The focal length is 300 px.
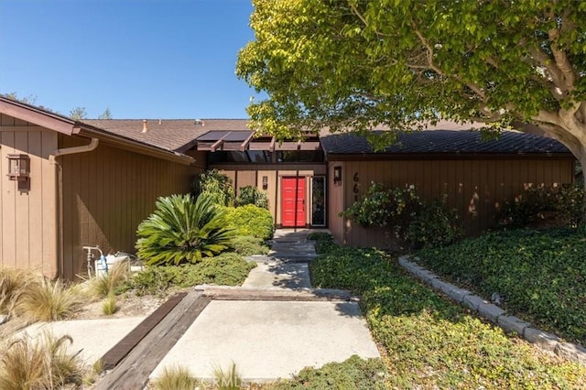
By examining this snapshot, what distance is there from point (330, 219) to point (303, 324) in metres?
7.60

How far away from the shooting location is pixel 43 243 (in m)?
4.94

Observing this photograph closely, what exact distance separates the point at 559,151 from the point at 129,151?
10958 mm

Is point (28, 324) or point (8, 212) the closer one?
point (28, 324)

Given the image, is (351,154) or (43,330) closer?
(43,330)

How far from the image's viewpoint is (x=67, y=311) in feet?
13.8

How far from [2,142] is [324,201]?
9.54 m

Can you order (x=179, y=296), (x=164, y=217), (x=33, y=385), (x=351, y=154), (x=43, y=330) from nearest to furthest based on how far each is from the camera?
(x=33, y=385)
(x=43, y=330)
(x=179, y=296)
(x=164, y=217)
(x=351, y=154)

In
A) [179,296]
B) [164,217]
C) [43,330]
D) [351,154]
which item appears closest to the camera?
[43,330]

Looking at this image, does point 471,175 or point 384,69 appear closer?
point 384,69

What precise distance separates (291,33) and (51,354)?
15.0ft

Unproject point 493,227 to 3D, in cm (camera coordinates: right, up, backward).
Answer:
(555, -90, -838)

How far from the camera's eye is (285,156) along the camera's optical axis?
12312mm

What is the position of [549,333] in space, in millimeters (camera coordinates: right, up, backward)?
(2760, -1491, -3244)

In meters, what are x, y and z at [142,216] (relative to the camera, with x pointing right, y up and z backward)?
(-3.95, -0.56, -7.92)

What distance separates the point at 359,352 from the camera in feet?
10.5

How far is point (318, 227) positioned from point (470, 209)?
5515 millimetres

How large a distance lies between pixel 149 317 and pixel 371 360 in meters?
2.95

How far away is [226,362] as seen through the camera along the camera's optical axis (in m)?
3.03

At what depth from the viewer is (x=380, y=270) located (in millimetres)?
5547

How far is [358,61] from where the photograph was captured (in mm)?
4148

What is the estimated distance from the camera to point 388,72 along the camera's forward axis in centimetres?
397

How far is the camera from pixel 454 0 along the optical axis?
10.8 feet
